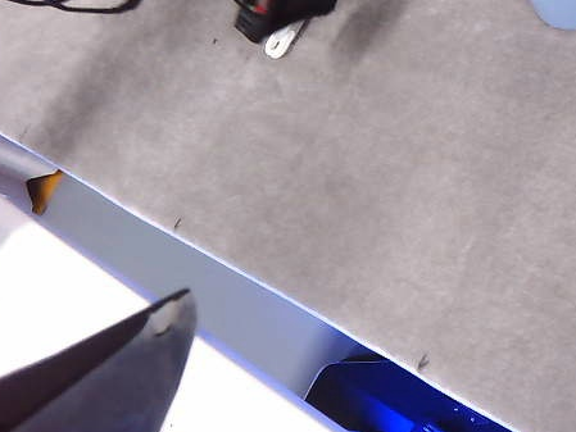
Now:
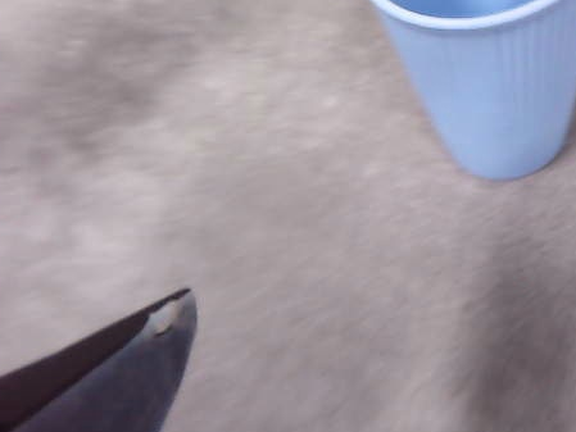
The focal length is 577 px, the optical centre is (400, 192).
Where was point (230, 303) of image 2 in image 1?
[387, 123]
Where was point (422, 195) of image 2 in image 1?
[516, 44]
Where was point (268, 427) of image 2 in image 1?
[420, 193]
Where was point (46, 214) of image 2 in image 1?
[251, 71]
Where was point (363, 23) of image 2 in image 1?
out of view
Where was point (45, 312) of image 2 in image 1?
[265, 134]
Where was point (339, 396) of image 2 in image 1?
[463, 174]
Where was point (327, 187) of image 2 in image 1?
[447, 42]
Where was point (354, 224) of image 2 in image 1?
[468, 67]
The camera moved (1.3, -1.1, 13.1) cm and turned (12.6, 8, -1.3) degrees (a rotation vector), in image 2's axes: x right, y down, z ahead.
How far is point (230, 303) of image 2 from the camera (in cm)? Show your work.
Match in image 1: (387, 123)
Lens distortion: small
With the camera's turn undone = (387, 123) rotated by (-12.6, -8, 1.3) degrees = (306, 249)
Parallax in x = 306 − 230 = 76 px
Pixels from centre = 306 − 400 = -94 px
Depth = (focal length × move right − pixels from centre × move ahead) / parallax = (577 × 1.3 − (-94) × 13.1) / 76 = (750.1 − (-1231.4)) / 76 = 1981.5 / 76 = 26.1 cm
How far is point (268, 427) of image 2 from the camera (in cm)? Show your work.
Match in image 1: (420, 193)
Lens distortion: small
With the camera's turn undone = (420, 193) rotated by (-12.6, -8, 1.3) degrees = (337, 322)
Parallax in y = 322 − 427 = -105 px
Pixels from centre = 322 − 192 = 130 px
Depth = (focal length × move down − pixels from centre × move ahead) / parallax = (577 × (-1.1) − 130 × 13.1) / (-105) = (-634.7 − 1703) / (-105) = -2337.7 / (-105) = 22.3 cm
